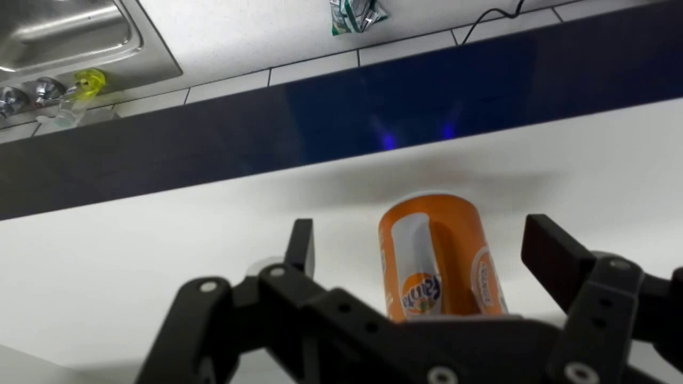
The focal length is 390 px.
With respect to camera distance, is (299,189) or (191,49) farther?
(191,49)

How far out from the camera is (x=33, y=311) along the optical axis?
298 mm

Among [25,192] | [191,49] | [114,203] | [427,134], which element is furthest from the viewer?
[191,49]

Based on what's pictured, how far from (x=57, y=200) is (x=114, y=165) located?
33 mm

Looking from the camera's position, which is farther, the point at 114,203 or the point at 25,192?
the point at 25,192

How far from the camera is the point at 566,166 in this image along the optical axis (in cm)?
19.0

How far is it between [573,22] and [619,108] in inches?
2.88

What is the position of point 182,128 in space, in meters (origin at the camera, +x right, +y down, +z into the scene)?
(-0.096, -0.035, 0.230)

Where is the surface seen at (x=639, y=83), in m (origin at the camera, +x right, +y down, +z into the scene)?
(0.131, -0.046, 0.173)

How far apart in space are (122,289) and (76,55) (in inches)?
32.21

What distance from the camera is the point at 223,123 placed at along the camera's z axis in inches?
8.86

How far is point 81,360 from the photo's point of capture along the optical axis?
15.41 inches

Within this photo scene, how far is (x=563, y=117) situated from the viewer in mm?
170

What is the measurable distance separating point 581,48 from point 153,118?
0.810ft

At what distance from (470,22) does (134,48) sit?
718 mm

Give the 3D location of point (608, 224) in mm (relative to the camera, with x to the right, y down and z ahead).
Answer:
(153, 22, 227)

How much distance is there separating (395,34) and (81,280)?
75.1 cm

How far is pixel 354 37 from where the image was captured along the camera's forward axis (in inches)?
32.97

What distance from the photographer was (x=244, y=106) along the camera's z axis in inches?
9.09

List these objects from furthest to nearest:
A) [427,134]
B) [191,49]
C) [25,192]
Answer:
1. [191,49]
2. [25,192]
3. [427,134]

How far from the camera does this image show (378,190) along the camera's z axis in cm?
20.0

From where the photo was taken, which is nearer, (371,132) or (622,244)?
(371,132)

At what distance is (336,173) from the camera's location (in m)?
0.19
